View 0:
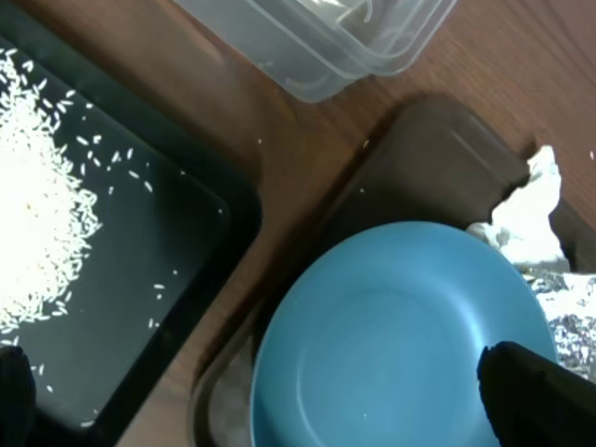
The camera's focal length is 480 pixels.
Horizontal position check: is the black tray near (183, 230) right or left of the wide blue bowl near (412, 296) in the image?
left
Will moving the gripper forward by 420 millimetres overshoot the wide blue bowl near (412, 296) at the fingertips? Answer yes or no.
yes
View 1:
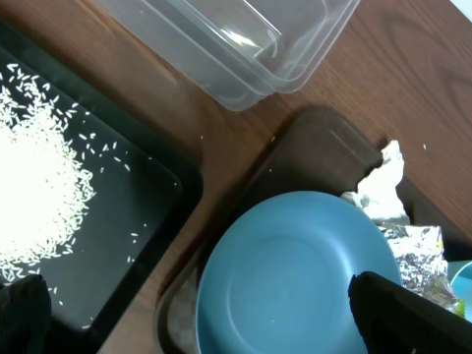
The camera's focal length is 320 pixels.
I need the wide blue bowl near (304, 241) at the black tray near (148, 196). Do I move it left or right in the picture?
left
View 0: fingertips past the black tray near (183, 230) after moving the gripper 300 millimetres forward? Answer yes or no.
yes
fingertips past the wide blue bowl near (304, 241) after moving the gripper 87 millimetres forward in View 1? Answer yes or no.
no
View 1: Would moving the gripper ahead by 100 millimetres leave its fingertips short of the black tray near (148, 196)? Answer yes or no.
yes
